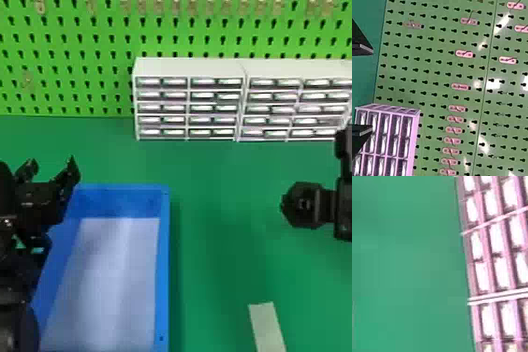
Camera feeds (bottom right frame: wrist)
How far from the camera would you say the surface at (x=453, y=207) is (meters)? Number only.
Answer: 0.585
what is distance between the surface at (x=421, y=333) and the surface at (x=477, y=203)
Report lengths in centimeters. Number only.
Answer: 33.3
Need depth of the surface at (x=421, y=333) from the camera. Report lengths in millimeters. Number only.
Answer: 398
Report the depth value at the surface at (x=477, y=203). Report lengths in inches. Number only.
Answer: 22.6
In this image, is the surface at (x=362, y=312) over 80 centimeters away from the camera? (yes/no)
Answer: no
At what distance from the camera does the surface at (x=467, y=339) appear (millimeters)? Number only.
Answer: 496
